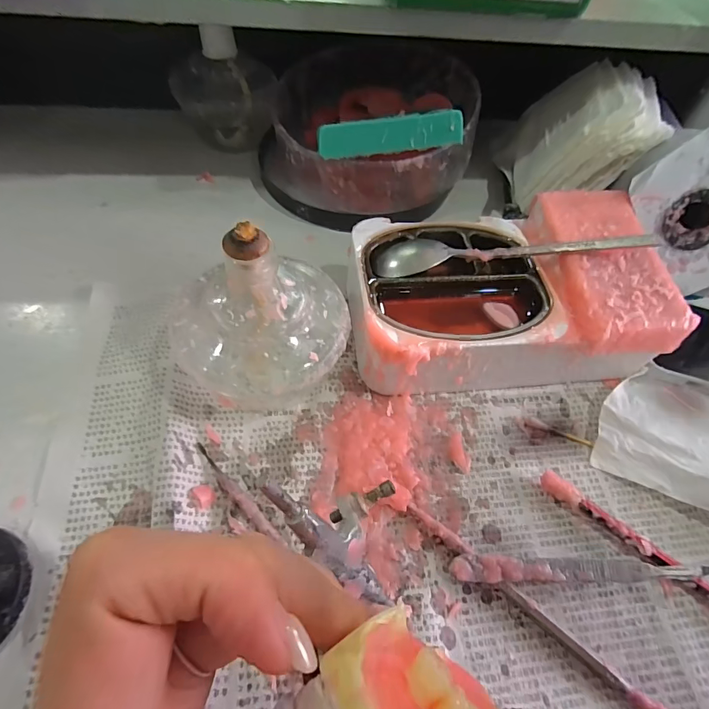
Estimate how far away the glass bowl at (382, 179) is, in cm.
36.6
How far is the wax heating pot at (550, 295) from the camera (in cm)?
26.0
